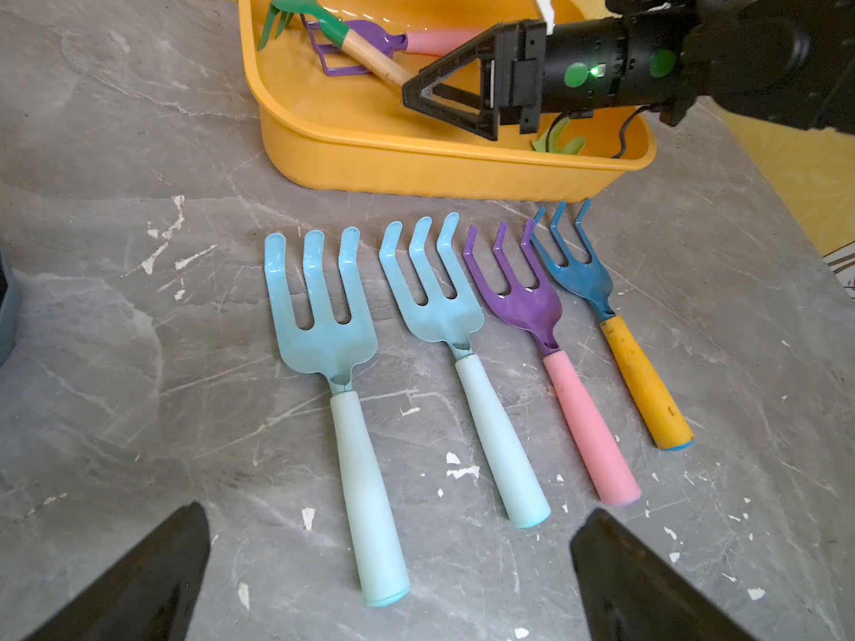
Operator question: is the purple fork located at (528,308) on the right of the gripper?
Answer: Yes.
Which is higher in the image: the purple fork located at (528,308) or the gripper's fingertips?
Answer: The purple fork located at (528,308).
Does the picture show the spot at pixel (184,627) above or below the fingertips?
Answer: Below.
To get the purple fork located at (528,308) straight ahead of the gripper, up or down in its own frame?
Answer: down
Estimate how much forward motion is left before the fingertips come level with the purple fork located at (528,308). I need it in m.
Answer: 0.217
